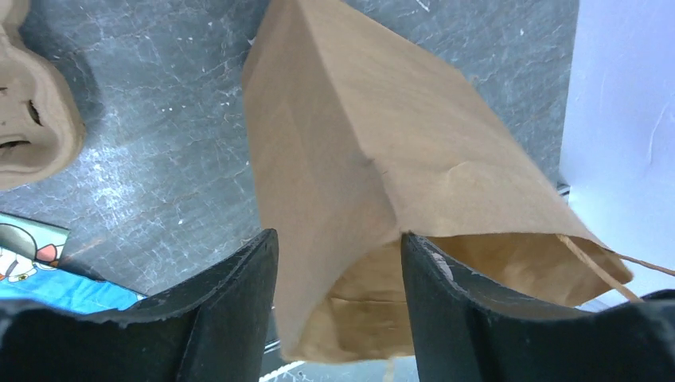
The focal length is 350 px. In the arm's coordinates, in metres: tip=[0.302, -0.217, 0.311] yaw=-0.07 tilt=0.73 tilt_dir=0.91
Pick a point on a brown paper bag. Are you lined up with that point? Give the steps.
Brown paper bag: pixel (388, 157)
Going straight down, the gripper lands at: (257, 168)
Error right in the picture ≈ 0.040 m
Error up in the picture ≈ 0.027 m
Picture right, in the arm's axes = (cos(yaw), sin(yaw)) = (cos(-0.07), sin(-0.07)) = (0.998, -0.070)
Picture up, in the arm's axes = (-sin(yaw), cos(yaw)) = (0.070, 0.998)
Move = error right * picture right + error up * picture up = 0.040 * (0.998, -0.070) + 0.027 * (0.070, 0.998) = (0.042, 0.024) m
New position = tip + move = (0.302, -0.217) + (0.042, 0.024) = (0.344, -0.193) m
Length of the move = sqrt(0.042^2 + 0.024^2) = 0.048 m
Lined up (within 0.02 m)? 0.048 >= 0.02, so no
